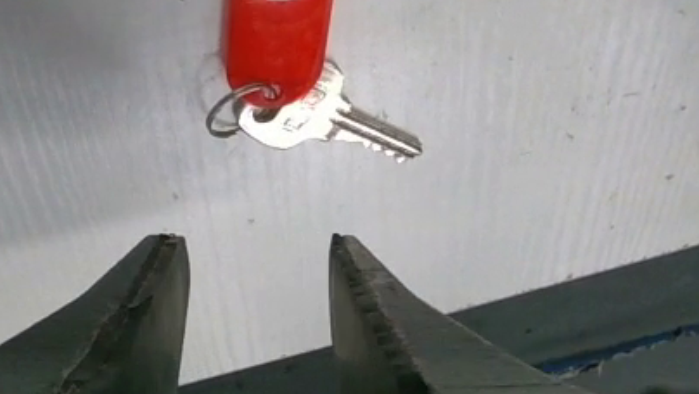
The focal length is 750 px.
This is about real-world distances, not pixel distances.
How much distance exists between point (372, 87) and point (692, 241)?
158 millimetres

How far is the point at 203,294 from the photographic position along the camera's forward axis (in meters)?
0.211

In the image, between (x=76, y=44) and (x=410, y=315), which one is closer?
(x=410, y=315)

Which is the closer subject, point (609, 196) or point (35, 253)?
point (35, 253)

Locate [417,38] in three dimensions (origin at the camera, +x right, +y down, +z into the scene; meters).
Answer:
(0.015, -0.037, 0.176)

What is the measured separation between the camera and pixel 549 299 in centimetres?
27.7

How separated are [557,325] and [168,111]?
0.184 m

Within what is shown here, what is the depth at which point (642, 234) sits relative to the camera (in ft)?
0.875

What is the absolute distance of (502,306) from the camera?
0.269 metres

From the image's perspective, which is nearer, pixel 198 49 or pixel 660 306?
pixel 198 49

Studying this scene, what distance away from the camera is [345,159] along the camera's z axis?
7.67 inches

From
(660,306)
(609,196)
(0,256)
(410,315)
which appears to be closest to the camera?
(410,315)

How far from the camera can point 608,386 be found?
0.343 m

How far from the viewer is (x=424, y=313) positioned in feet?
0.336

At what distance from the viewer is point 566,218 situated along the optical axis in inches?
9.67

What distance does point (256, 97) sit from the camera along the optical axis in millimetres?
167

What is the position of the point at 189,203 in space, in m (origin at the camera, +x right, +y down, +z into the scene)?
(-0.040, 0.001, 0.186)

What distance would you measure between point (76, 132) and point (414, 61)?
80mm

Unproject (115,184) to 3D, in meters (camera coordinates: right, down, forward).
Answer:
(-0.056, -0.003, 0.173)

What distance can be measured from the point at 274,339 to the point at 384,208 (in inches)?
2.31

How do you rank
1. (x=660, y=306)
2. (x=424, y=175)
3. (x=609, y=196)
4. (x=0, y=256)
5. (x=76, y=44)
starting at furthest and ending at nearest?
1. (x=660, y=306)
2. (x=609, y=196)
3. (x=424, y=175)
4. (x=0, y=256)
5. (x=76, y=44)

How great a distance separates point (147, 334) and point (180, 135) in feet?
0.241

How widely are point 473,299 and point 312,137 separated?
10.4cm
